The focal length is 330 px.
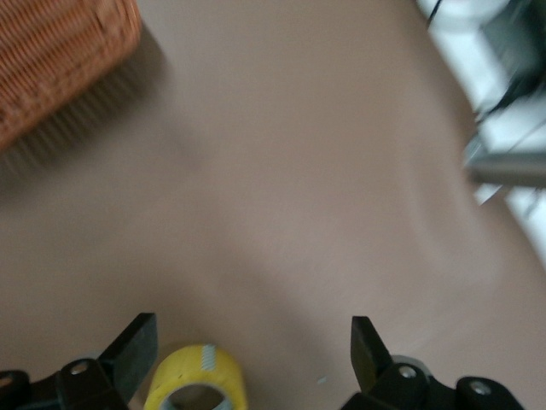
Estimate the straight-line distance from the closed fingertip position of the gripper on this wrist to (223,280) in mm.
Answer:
232

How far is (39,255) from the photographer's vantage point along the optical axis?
0.35m

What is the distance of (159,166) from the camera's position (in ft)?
1.17

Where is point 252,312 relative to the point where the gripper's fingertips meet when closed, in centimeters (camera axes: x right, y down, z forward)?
(-1.7, 6.3, 23.7)

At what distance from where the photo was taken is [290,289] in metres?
0.41

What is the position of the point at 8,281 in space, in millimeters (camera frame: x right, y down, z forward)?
(-283, 77, 348)

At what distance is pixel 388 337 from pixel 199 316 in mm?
251

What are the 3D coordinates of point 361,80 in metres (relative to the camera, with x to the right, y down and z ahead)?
(0.100, -0.150, 0.385)

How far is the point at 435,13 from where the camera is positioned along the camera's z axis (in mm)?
388

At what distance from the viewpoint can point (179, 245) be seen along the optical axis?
375mm

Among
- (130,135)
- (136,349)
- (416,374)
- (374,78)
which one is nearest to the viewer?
(416,374)

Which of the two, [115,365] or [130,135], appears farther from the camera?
[130,135]

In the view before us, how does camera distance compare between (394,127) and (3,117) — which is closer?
(3,117)

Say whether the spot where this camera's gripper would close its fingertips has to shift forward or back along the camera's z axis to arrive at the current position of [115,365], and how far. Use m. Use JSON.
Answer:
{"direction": "back", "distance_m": 0.050}

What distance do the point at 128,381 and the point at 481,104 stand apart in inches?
18.63

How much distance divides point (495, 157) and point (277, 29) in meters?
0.30

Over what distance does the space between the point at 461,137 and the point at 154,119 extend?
37.2 centimetres

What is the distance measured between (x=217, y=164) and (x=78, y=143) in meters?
0.14

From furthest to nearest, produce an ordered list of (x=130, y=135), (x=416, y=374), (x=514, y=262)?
(x=514, y=262) → (x=130, y=135) → (x=416, y=374)

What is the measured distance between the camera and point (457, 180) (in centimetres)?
42.6

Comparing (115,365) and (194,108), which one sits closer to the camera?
(115,365)

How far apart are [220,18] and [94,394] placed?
362mm

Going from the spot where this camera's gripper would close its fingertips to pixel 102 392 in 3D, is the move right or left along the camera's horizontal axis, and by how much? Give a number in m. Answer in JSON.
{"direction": "left", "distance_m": 0.036}

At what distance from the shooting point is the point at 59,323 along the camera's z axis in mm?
363

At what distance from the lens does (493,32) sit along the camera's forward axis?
1.295 ft

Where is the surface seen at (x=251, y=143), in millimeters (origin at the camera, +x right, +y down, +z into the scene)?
(-27, -74, 372)

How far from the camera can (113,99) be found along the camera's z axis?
1.109ft
